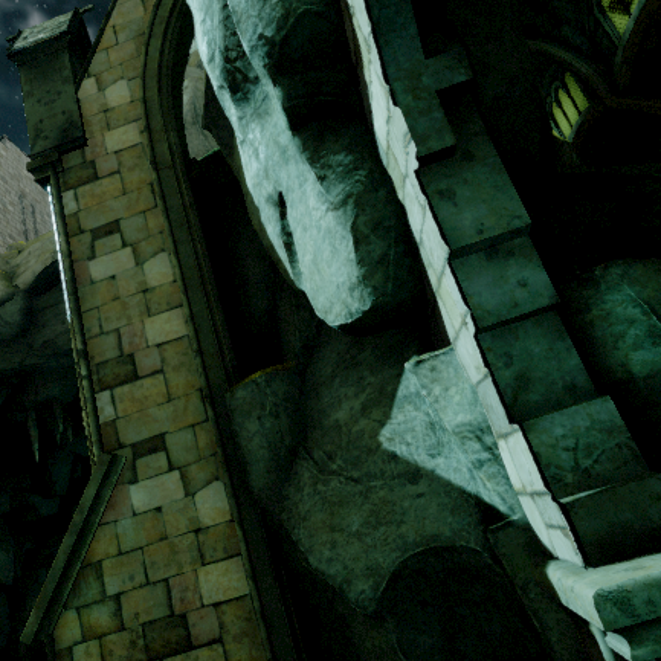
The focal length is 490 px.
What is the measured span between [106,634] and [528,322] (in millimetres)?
5735

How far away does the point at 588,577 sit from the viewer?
255cm

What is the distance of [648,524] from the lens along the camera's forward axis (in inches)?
107

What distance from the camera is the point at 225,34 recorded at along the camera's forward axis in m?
5.61

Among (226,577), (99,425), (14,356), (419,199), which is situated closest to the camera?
(419,199)

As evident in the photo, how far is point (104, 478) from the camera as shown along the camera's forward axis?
234 inches

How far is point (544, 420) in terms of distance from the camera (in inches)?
122

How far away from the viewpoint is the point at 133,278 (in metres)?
6.83

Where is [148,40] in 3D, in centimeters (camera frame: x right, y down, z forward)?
(-298, -471, 805)

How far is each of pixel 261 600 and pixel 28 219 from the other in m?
30.4

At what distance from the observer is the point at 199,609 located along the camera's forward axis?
5.42 meters

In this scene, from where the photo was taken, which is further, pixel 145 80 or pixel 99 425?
pixel 145 80

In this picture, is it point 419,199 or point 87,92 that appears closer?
point 419,199

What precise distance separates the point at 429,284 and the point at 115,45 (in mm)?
7364

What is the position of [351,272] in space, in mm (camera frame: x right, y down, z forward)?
(186, -520, 4521)

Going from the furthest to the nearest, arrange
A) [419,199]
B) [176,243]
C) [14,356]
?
[14,356] > [176,243] > [419,199]

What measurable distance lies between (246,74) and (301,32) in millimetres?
1624

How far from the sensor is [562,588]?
2.70 meters

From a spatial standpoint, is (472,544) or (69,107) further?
(69,107)

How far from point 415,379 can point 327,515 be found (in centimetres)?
170

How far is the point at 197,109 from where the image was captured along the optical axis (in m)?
16.8

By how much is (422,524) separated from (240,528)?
7.78ft

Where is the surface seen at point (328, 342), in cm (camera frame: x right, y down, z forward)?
(-3, 16, 580)
